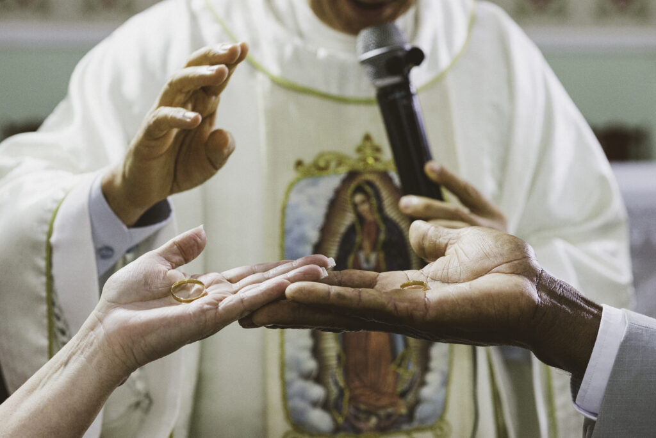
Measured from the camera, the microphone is 114.3 centimetres away.
